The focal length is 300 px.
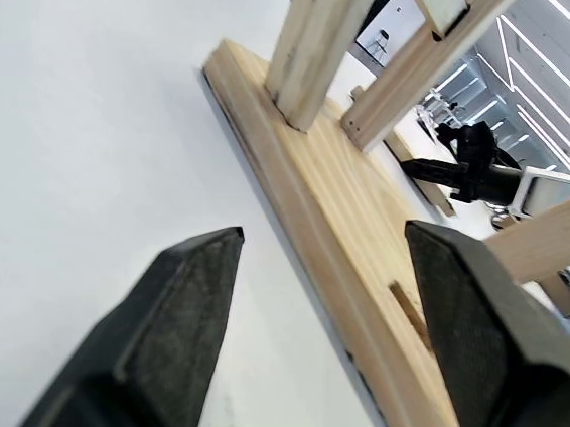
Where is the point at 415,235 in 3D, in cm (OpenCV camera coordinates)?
(3.8, 0.6, 8.6)

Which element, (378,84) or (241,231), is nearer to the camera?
(241,231)

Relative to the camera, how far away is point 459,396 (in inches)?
2.47

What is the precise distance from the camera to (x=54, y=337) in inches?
3.42

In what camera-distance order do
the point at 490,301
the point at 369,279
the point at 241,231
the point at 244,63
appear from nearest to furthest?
the point at 490,301 < the point at 241,231 < the point at 369,279 < the point at 244,63

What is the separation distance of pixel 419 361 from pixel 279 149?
5.10 inches

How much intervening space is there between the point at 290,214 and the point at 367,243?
46 mm

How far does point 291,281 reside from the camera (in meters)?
0.153

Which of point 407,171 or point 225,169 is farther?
point 407,171

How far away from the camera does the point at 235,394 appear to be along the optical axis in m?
0.102

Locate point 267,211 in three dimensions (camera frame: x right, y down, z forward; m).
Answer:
(-0.010, -0.001, 0.176)

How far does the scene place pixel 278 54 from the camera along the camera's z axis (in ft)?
0.638

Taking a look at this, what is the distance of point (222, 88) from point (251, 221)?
3.97 inches

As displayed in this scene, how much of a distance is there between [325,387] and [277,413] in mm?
29

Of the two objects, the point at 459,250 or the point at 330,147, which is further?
the point at 330,147

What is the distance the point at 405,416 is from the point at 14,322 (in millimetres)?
142

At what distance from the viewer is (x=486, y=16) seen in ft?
0.705

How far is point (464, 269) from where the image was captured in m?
0.060

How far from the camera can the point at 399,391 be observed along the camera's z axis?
12.9cm

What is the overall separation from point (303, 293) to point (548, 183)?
0.397 meters

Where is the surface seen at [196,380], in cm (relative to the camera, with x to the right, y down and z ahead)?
(-2.0, 3.7, 6.9)

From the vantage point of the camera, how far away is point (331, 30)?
16.7cm

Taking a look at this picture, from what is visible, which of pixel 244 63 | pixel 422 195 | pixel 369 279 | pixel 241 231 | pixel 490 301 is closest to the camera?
pixel 490 301
